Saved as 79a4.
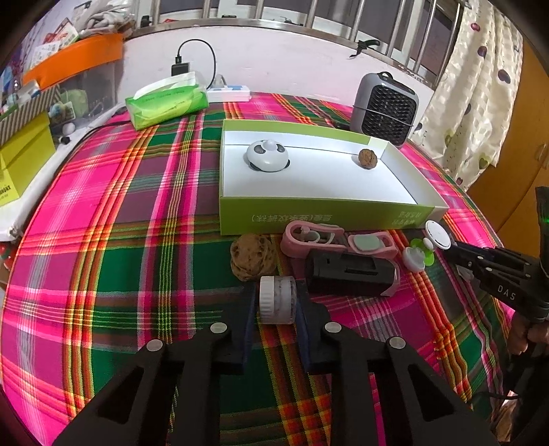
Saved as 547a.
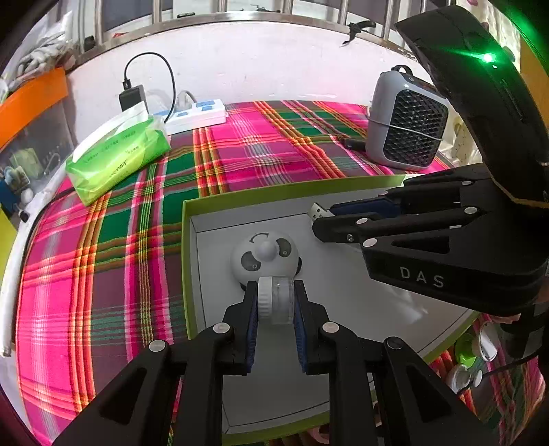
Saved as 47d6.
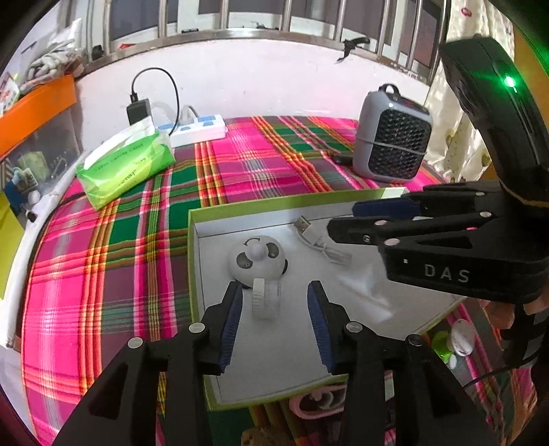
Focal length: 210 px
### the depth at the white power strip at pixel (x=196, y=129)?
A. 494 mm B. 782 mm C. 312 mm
C.

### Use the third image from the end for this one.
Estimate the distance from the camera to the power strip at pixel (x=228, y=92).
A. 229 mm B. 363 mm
B.

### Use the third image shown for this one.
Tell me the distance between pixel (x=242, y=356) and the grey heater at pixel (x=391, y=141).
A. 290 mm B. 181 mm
A.

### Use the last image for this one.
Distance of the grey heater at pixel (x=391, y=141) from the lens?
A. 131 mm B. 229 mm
B.

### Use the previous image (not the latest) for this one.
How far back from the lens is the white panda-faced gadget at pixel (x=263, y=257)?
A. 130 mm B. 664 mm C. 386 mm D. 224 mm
A.

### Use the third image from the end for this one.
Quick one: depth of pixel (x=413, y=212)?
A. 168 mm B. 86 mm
A.

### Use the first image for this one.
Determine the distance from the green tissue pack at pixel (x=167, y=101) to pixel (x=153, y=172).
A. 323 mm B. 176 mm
B.

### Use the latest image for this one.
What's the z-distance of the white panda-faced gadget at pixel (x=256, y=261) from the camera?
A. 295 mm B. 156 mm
B.

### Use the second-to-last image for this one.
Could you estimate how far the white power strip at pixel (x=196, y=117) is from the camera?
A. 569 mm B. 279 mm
B.

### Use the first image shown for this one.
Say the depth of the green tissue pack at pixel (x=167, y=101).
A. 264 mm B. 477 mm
A.

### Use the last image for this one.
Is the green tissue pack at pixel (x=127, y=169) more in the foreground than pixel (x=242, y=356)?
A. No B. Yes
A.

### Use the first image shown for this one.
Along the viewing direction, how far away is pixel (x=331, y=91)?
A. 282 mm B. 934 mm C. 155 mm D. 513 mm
D.

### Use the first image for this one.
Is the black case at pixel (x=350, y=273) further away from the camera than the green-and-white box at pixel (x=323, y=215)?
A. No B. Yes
A.

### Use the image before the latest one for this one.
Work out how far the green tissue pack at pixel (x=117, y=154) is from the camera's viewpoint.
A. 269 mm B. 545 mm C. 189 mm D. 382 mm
C.

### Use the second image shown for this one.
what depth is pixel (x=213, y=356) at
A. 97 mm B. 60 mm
B.

